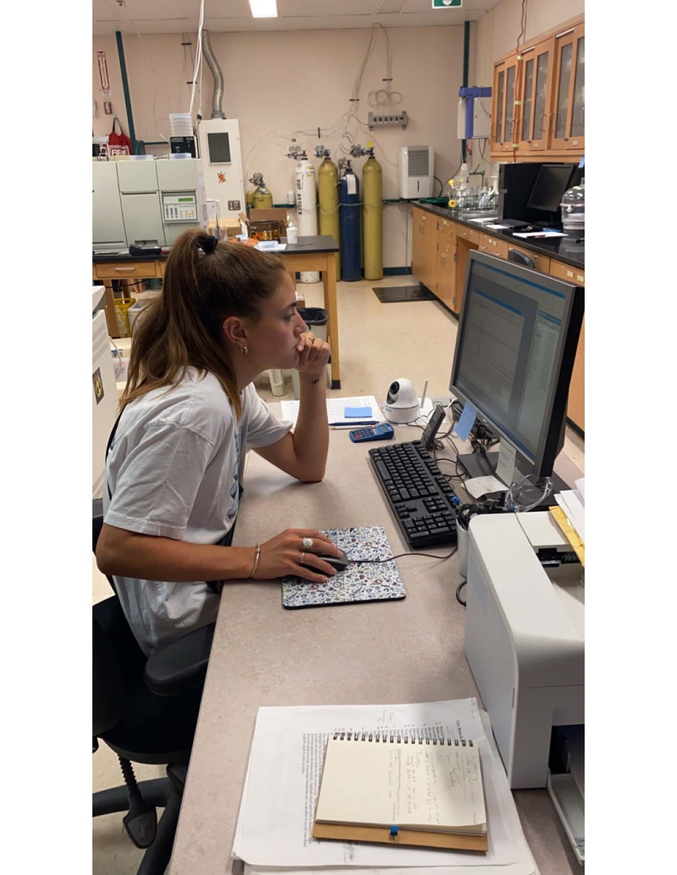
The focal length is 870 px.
- the monitor stand depth (from camera): 1.7 metres
- est. distance the monitor stand near (489, 468) to the spiral notebook near (402, 791): 0.8 metres
- farther one between the computer monitor near (516, 358) and the spiral notebook near (402, 791): the computer monitor
- the spot at (570, 695) range from camera: 1.1 metres
- foreground pick, the spot at (185, 481) vs the spot at (366, 670): the spot at (366, 670)
- the spot at (327, 726) depth value: 1.2 metres
- Euclidean the computer monitor near (516, 358)–the spot at (570, 695): 0.6 metres
- Euclidean the spot at (185, 481)–the spot at (327, 726): 0.5 metres
